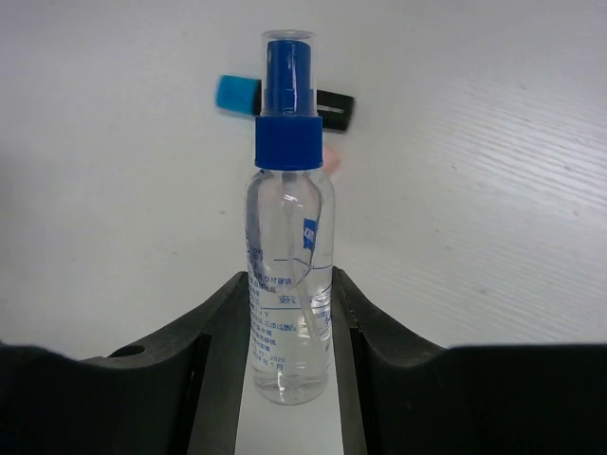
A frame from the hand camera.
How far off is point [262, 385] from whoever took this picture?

13.6 cm

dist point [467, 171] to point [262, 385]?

18.8 cm

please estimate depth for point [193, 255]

30.6 cm

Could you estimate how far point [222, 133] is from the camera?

29.8 cm

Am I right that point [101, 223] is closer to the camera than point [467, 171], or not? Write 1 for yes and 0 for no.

0

